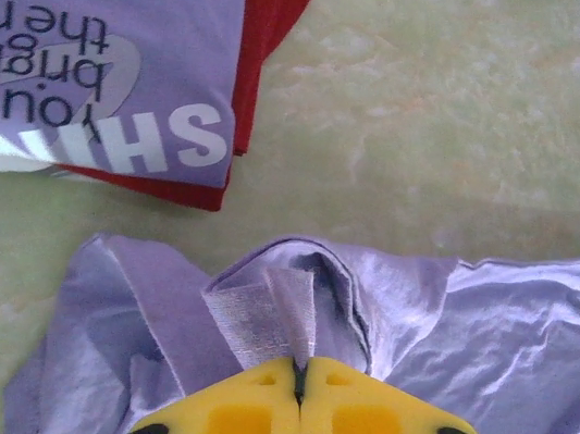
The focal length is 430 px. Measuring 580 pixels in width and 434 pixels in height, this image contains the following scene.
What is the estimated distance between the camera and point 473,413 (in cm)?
34.6

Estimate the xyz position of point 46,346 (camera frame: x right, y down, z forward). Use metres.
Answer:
(-0.141, 0.075, 0.247)

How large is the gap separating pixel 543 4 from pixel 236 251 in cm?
39.1

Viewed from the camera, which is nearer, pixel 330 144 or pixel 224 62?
pixel 224 62

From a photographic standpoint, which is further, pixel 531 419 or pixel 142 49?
pixel 531 419

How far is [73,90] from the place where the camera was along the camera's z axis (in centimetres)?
19.5

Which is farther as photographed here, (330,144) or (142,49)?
(330,144)

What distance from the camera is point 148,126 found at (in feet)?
0.684

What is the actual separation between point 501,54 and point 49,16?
0.372 meters

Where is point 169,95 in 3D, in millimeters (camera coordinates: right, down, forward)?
(-59, -60, 211)

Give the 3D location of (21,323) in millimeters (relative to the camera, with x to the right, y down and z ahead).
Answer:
(-161, 64, 256)

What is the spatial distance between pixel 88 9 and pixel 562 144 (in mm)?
417

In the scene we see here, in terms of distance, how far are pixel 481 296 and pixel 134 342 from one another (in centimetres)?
27.9

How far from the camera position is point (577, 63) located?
0.427m

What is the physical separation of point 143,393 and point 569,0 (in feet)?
1.726

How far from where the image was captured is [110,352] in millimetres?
249

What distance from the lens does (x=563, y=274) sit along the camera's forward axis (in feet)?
1.249

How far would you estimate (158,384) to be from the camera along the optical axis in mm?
247

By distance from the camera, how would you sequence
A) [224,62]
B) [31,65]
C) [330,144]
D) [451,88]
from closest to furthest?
1. [31,65]
2. [224,62]
3. [330,144]
4. [451,88]

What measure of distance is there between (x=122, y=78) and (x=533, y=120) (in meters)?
0.370

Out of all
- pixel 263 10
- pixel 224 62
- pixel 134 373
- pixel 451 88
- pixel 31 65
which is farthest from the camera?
pixel 451 88

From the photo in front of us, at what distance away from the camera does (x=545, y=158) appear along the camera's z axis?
402 mm

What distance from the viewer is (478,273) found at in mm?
353
